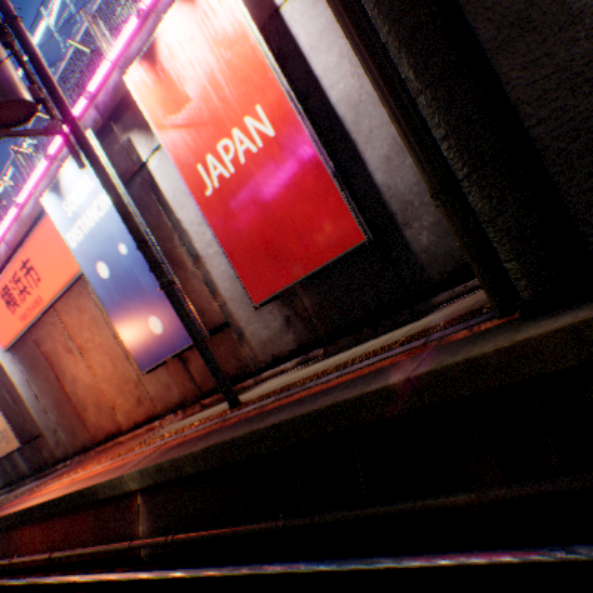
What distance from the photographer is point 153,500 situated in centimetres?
799

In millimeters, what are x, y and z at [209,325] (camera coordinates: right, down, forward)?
(-1743, 606, 10207)

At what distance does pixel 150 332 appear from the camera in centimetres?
1036

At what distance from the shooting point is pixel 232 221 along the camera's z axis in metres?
7.89

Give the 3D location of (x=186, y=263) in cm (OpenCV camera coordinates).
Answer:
(-218, -67, 1000)

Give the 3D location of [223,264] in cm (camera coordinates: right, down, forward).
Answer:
(-135, -61, 936)

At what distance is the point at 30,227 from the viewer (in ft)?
42.0

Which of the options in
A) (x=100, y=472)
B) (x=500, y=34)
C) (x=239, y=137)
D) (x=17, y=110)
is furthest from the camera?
(x=100, y=472)

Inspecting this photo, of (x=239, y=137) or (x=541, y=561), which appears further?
(x=239, y=137)

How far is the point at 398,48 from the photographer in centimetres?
383

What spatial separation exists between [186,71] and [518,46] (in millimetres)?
5731

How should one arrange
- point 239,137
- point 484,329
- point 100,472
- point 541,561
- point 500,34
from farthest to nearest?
1. point 100,472
2. point 239,137
3. point 484,329
4. point 500,34
5. point 541,561

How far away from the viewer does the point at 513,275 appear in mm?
3879

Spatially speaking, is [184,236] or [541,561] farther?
[184,236]

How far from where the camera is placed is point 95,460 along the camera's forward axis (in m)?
13.3

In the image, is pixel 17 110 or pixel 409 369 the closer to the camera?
pixel 409 369

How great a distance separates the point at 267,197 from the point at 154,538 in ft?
17.6

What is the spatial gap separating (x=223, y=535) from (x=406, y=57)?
5828 mm

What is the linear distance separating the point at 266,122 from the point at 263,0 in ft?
5.93

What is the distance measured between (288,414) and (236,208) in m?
3.62

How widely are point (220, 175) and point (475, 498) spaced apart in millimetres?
5967

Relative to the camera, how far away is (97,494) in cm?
926

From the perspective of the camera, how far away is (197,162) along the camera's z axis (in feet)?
25.9
